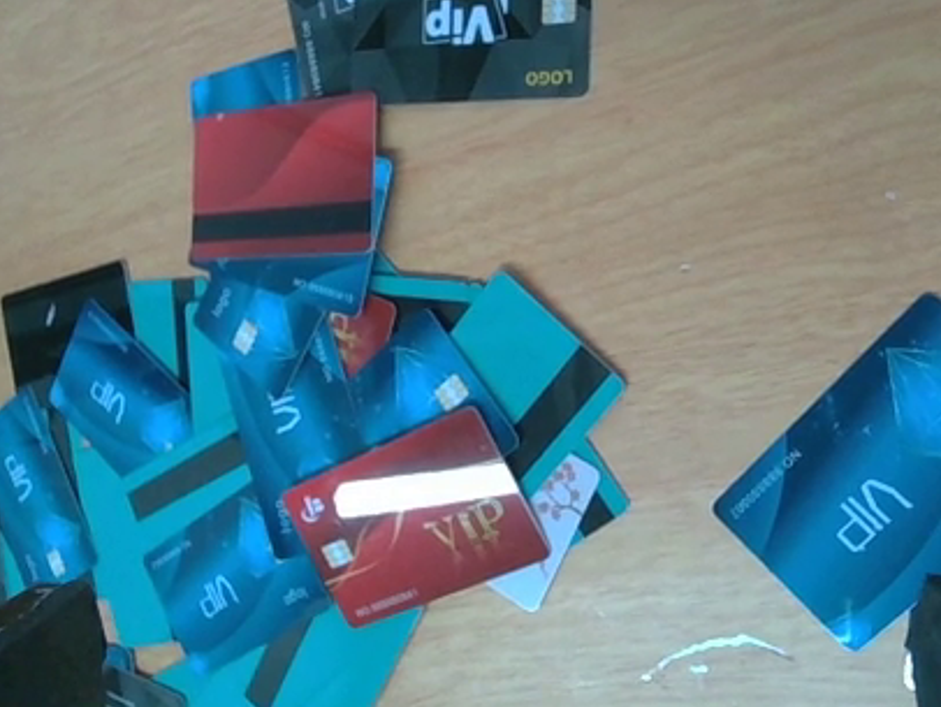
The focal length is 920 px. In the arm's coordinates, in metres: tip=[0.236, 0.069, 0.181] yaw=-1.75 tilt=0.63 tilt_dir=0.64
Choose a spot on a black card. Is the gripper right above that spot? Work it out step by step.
Black card: at (476, 12)
Spot straight below the gripper: (808, 409)
Offset right in the picture ≈ -0.100 m
Offset up in the picture ≈ 0.119 m
Picture right, in the arm's axes = (cos(yaw), sin(yaw)) = (cos(-1.75), sin(-1.75)) = (-0.178, -0.984)
Picture up, in the arm's axes = (-sin(yaw), cos(yaw)) = (0.984, -0.178)
Move = offset right * picture right + offset up * picture up = -0.100 * (-0.178, -0.984) + 0.119 * (0.984, -0.178) = (0.135, 0.077) m
Goal = tip + move = (0.236, 0.069) + (0.135, 0.077) = (0.371, 0.146) m
Length of the move = sqrt(0.135^2 + 0.077^2) = 0.155 m
Lined up (within 0.02 m)? 0.155 >= 0.02, so no
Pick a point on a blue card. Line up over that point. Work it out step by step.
Blue card: at (935, 441)
Spot straight below the gripper: (808, 409)
Offset right in the picture ≈ 0.032 m
Offset up in the picture ≈ -0.006 m
Picture right, in the arm's axes = (cos(yaw), sin(yaw)) = (cos(-1.75), sin(-1.75)) = (-0.178, -0.984)
Picture up, in the arm's axes = (-sin(yaw), cos(yaw)) = (0.984, -0.178)
Move = offset right * picture right + offset up * picture up = 0.032 * (-0.178, -0.984) + (-0.006) * (0.984, -0.178) = (-0.012, -0.030) m
Goal = tip + move = (0.236, 0.069) + (-0.012, -0.030) = (0.224, 0.039) m
Length of the move = sqrt((-0.012)^2 + (-0.030)^2) = 0.032 m
Lined up before moving (within 0.02 m)? 0.032 >= 0.02, so no
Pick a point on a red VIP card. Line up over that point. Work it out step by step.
Red VIP card: at (425, 515)
Spot straight below the gripper: (808, 409)
Offset right in the picture ≈ -0.118 m
Offset up in the picture ≈ -0.042 m
Picture right, in the arm's axes = (cos(yaw), sin(yaw)) = (cos(-1.75), sin(-1.75)) = (-0.178, -0.984)
Picture up, in the arm's axes = (-sin(yaw), cos(yaw)) = (0.984, -0.178)
Move = offset right * picture right + offset up * picture up = -0.118 * (-0.178, -0.984) + (-0.042) * (0.984, -0.178) = (-0.020, 0.124) m
Goal = tip + move = (0.236, 0.069) + (-0.020, 0.124) = (0.216, 0.193) m
Length of the move = sqrt((-0.020)^2 + 0.124^2) = 0.126 m
Lined up before moving (within 0.02 m)? 0.126 >= 0.02, so no
